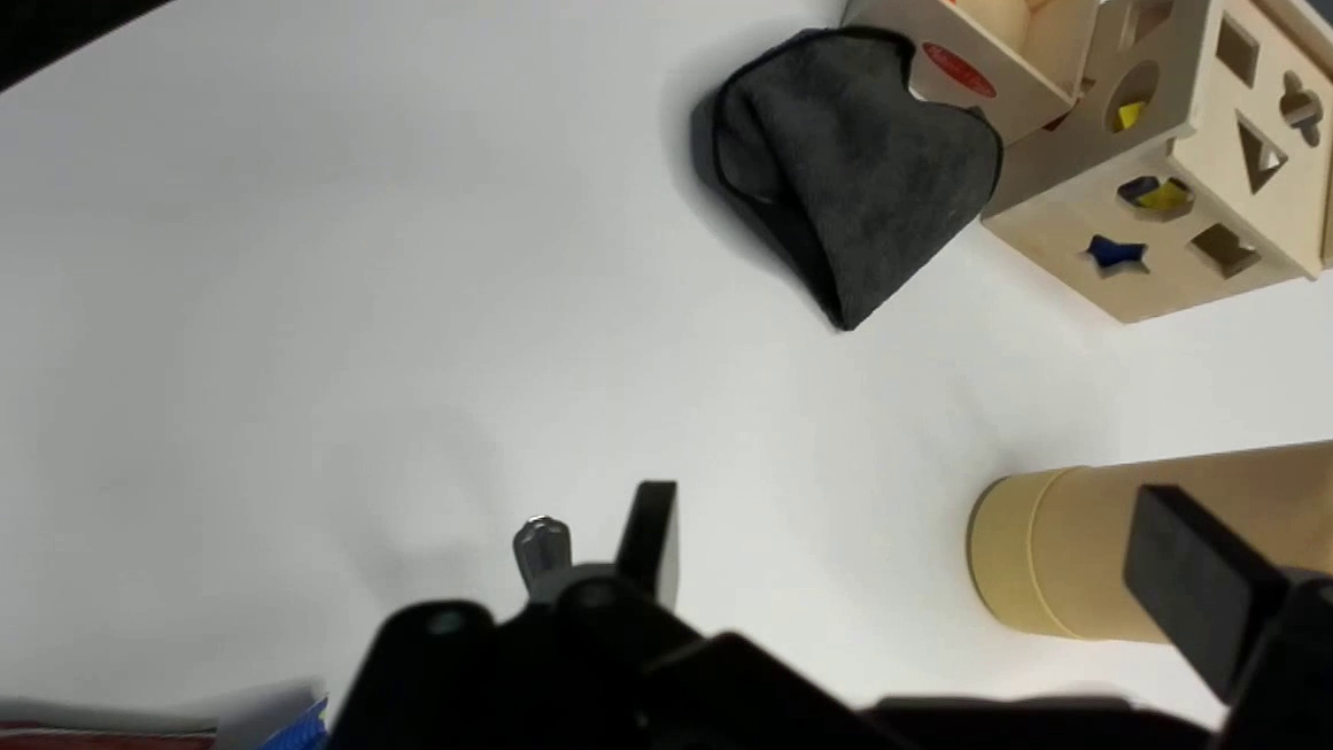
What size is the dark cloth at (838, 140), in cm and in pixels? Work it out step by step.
Actual size: about 13.5 cm
Edge pixels: (764, 55), (936, 252)
Apparent size = sqrt((936 - 764)^2 + (252 - 55)^2) = 262 px
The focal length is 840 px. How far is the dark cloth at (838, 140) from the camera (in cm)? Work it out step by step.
Distance from the camera = focal length * actual size / apparent size = 840 * 13.5 / 262 = 43.3 cm
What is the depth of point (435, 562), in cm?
34.1
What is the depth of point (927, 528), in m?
0.464
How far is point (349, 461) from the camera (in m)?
0.332
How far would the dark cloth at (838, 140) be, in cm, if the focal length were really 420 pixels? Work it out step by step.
Distance from the camera = focal length * actual size / apparent size = 420 * 13.5 / 262 = 21.6 cm
